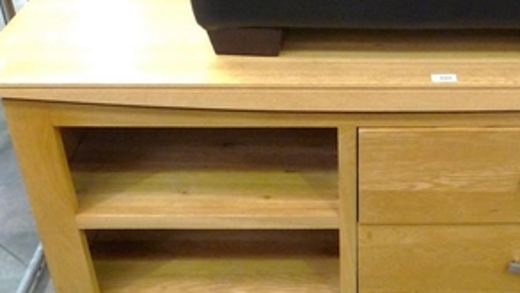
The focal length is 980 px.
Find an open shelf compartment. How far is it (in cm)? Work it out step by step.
Pixel: (204, 178)
Opposite edges: (73, 174), (336, 178)
Apparent size = sqrt((336 - 73)**2 + (178 - 174)**2) = 263 px
True size ~ 40.7 cm
Depth = focal length * true size / apparent size = 980 * 40.7 / 263 = 151.7 cm
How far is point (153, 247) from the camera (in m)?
1.651
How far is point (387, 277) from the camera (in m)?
1.544
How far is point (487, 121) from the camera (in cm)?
140.2
